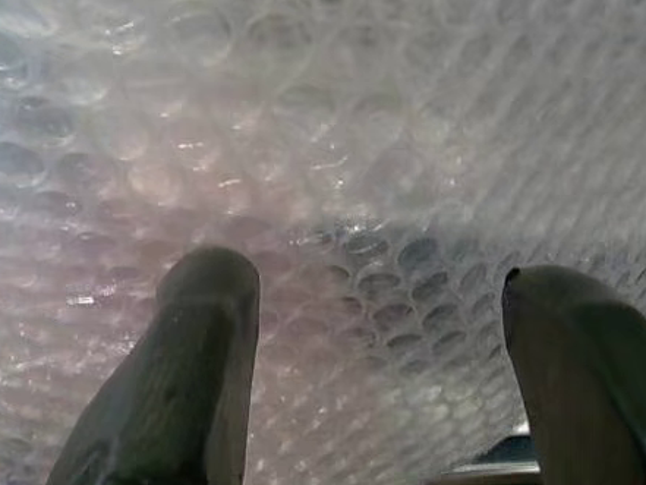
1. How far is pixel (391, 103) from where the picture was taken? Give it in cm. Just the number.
10.0
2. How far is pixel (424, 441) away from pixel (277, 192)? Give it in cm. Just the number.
9.9
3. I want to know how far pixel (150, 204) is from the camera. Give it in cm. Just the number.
10.5
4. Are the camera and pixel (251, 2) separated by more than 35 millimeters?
Yes
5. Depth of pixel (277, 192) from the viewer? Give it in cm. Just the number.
10.4
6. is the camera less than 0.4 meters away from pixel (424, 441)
Yes
